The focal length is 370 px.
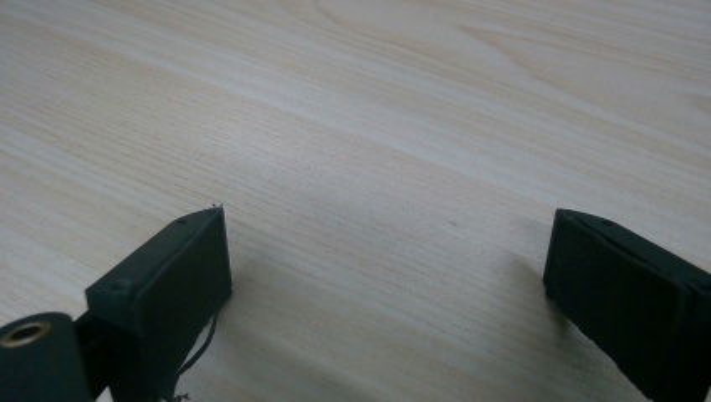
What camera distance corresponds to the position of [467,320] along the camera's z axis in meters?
0.099

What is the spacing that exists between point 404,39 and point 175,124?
0.319ft

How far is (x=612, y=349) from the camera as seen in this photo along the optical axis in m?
0.071

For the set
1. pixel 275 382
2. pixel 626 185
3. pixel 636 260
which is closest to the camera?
pixel 636 260

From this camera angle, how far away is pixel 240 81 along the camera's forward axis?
0.140 meters

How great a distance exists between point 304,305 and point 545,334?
6.6 centimetres

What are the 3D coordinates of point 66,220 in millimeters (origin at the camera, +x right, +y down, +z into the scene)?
(-89, 6, 111)

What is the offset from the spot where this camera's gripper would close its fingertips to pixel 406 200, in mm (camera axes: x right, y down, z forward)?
(8, -9, 4)

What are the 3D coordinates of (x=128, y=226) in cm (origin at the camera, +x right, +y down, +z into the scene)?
(-6.9, 0.8, 11.1)

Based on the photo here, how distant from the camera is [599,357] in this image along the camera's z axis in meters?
0.095

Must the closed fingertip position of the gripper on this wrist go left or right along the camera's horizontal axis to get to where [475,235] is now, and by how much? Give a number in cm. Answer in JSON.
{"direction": "right", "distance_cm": 2.8}

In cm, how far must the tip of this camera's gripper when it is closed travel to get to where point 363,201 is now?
1.1

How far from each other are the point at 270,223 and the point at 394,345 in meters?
0.051

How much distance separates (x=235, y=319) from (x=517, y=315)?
77 mm

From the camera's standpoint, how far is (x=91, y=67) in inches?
5.61

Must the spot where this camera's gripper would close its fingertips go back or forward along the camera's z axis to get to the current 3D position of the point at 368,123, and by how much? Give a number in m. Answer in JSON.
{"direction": "forward", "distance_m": 0.018}

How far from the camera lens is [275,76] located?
14.1 centimetres

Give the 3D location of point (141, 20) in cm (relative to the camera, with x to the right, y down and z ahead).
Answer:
(-9.2, -7.9, 15.6)

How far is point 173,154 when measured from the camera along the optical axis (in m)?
0.123

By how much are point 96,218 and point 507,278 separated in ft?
0.411

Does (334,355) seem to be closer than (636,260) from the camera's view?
No

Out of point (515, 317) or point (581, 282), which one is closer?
point (581, 282)

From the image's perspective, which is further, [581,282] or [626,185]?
[626,185]

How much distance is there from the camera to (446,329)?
0.098 metres

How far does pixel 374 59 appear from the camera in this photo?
0.146m

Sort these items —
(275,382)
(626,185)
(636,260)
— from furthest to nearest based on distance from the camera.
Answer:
1. (626,185)
2. (275,382)
3. (636,260)
